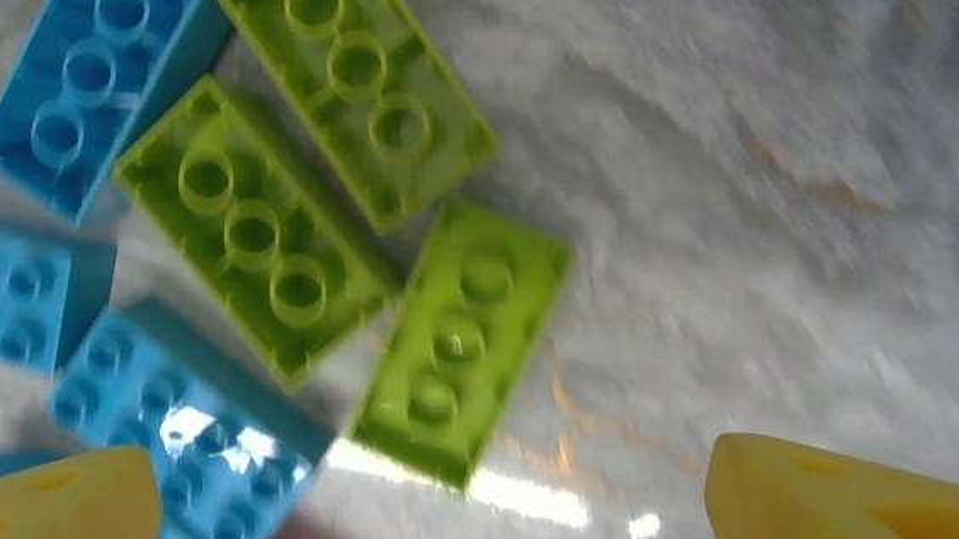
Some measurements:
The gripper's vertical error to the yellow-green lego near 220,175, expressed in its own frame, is 1.6cm up.
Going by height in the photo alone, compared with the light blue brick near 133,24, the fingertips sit lower.
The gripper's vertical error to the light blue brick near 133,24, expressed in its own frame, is 4.8cm up.
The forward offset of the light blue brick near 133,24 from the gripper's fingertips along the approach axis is 8.5cm.
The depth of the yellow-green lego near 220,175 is 15.2cm.
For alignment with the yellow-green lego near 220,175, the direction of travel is left.
